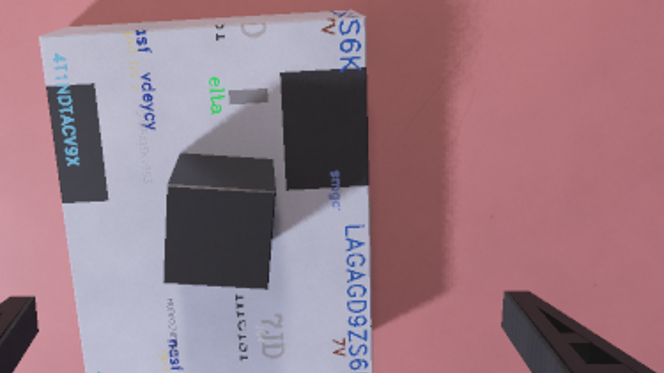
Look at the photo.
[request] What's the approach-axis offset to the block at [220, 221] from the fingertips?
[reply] 0.098 m
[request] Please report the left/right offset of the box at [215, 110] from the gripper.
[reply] 0.021 m to the left
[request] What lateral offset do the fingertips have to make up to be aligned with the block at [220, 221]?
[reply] 0.016 m to the left
